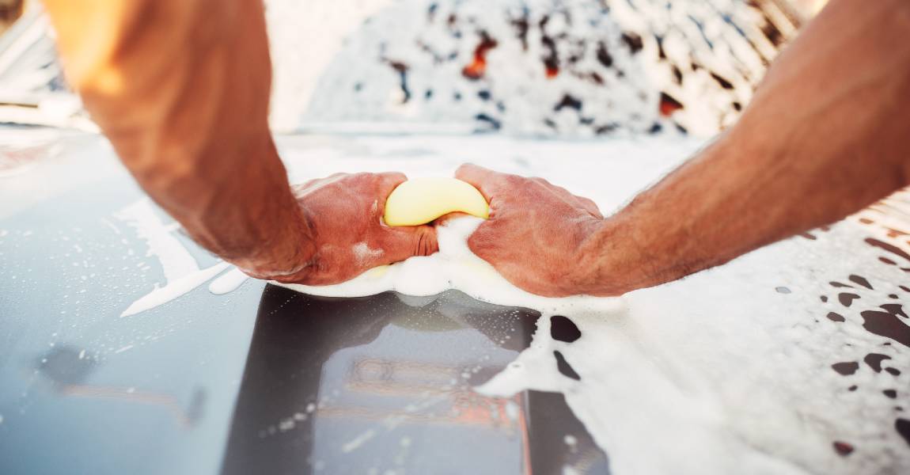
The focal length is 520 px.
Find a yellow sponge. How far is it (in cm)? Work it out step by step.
Position in the image: (432, 201)
Edges: (386, 206), (483, 195)
Span in the image = √((483 - 386)² + (206 - 195)²) = 98 px
True span ≈ 7.5 cm
Depth = focal length × true span / span in the image = 520 × 7.5 / 98 = 39.8 cm
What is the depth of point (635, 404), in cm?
29.6
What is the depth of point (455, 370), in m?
0.304
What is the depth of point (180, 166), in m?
0.232
